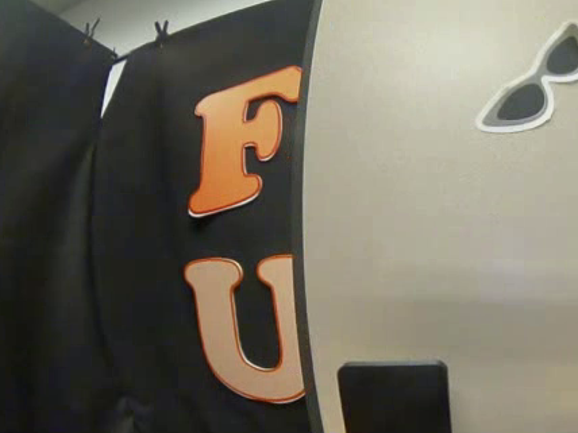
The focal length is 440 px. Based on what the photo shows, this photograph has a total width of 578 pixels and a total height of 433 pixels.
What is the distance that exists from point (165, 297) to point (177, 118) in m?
0.428

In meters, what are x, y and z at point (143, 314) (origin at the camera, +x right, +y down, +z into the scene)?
(-0.328, 0.215, 0.895)

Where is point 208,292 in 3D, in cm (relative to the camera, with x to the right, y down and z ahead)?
(-15.9, 15.2, 82.4)

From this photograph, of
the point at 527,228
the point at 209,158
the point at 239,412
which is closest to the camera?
the point at 527,228

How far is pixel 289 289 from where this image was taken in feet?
2.390

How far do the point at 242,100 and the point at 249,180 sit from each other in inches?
7.89

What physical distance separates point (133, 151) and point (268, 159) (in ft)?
1.319

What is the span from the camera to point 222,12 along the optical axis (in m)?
1.022

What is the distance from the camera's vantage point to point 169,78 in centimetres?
102.2

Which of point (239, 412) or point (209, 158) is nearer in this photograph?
point (239, 412)

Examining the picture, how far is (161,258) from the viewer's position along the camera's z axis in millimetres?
897

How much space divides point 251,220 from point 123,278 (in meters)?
0.365

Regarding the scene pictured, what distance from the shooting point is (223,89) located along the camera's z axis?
3.006 feet

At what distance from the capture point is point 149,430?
83.9cm

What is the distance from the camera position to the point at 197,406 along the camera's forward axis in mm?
817

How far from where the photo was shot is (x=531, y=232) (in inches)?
5.26

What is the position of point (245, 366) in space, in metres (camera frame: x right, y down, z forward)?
(-0.097, 0.296, 0.765)

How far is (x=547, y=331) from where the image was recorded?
0.125 meters

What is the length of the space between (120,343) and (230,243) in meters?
0.379

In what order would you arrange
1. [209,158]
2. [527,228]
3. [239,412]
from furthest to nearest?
[209,158] → [239,412] → [527,228]

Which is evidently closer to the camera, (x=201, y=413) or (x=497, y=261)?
(x=497, y=261)

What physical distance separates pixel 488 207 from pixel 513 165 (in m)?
0.020

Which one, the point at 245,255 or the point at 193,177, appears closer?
the point at 245,255
